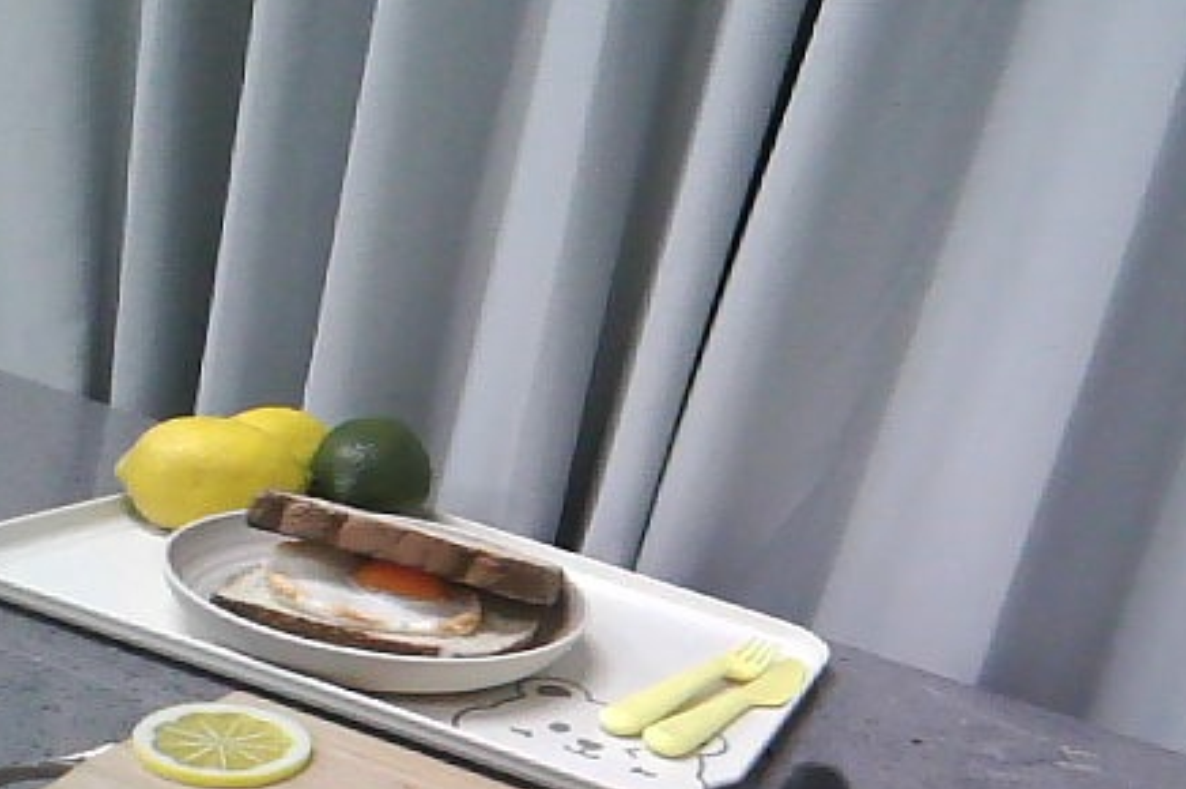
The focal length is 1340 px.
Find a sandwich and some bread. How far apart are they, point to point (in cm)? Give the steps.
Sandwich: pixel (354, 580), depth ≈ 62.6 cm
Bread: pixel (417, 542), depth ≈ 61.9 cm
Offset across the image ≈ 3.6 cm
Depth offset = 62.6 - 61.9 = 0.7 cm
Straight-line distance = √(offset across the image² + depth offset²) = √(3.6² + 0.7²) = 3.7 cm
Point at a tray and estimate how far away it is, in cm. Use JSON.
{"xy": [82, 561], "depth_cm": 64.8}
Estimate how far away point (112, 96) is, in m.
0.91
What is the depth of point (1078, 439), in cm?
77.8
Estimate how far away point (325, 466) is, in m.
0.75
